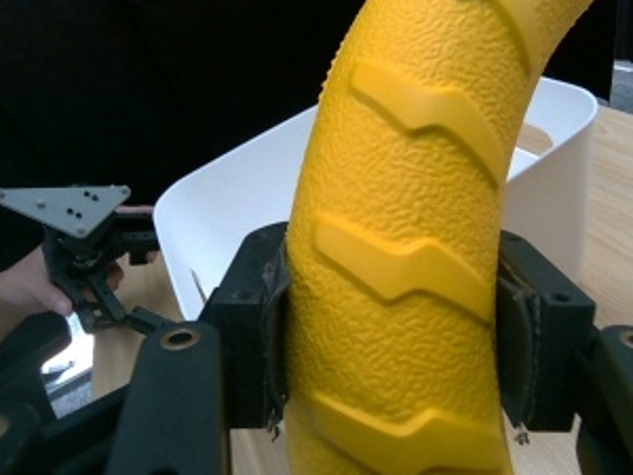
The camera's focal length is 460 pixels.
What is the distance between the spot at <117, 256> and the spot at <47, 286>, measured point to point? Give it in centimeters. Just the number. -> 6.0
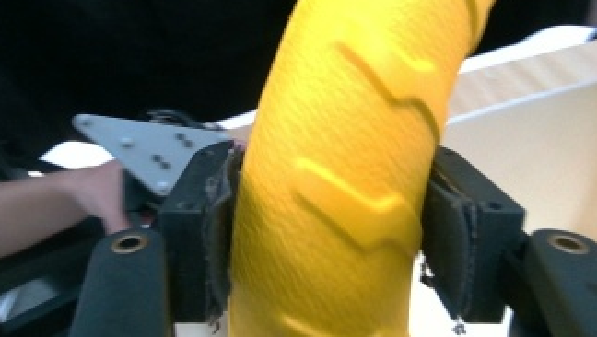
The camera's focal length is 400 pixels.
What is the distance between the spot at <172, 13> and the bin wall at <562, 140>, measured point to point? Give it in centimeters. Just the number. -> 110.0
